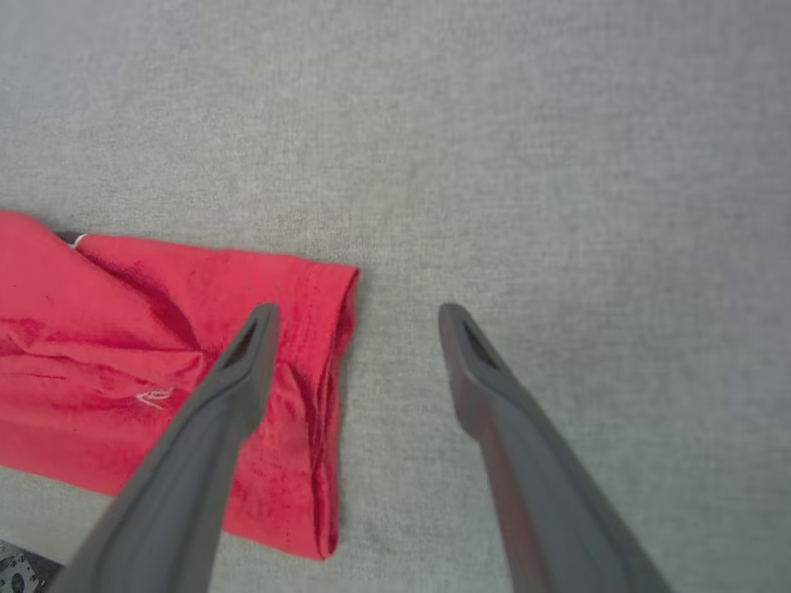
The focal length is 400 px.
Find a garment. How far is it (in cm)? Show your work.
Position in the image: (30, 348)
Endpoints: (63, 480), (102, 236)
Apparent span = √((102 − 63)² + (480 − 236)²) = 247 px
True span ≈ 12.6 cm
Distance from the camera = focal length × true span ÷ apparent span = 400 × 12.6 ÷ 247 = 20.4 cm
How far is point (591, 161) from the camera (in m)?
0.145
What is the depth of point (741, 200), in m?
0.129
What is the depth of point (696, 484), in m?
0.124
